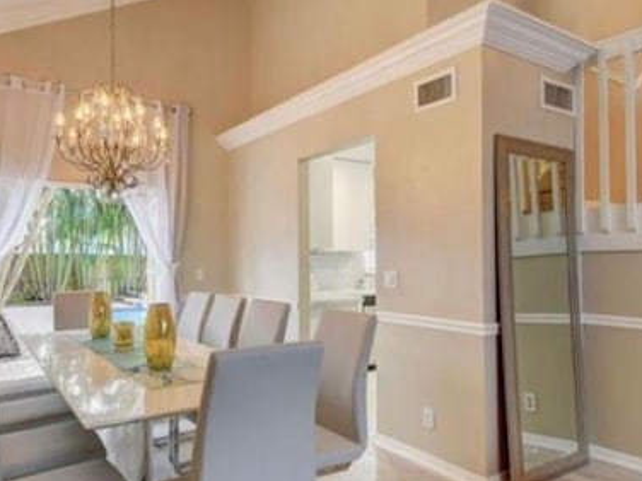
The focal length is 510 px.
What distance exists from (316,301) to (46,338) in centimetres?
312

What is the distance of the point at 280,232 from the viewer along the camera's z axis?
4.59 meters

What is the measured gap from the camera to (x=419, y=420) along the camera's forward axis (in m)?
3.28

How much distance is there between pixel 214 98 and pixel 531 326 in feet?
12.3

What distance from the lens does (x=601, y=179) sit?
3506mm

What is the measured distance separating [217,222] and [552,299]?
322 cm

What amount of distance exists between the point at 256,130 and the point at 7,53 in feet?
7.31

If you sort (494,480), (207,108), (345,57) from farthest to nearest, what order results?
(207,108)
(345,57)
(494,480)

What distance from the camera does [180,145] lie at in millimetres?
4955

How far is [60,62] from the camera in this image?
4.35 metres

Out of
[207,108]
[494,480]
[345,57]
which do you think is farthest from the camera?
[207,108]

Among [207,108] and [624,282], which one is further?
[207,108]

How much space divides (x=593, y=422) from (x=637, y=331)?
657 millimetres

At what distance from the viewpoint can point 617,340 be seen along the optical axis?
11.0ft

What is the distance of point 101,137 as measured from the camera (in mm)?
3052

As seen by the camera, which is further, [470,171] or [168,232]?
[168,232]

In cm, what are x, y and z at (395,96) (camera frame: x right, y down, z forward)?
(48, -96, 346)

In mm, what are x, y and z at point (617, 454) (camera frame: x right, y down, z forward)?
(1812, 1329, 3323)

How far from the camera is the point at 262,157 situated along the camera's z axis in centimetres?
483

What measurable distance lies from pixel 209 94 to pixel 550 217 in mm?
3499

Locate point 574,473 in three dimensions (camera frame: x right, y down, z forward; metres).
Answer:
(1.50, 1.40, 3.19)

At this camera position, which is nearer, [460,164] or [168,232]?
[460,164]

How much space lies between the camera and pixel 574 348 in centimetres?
337
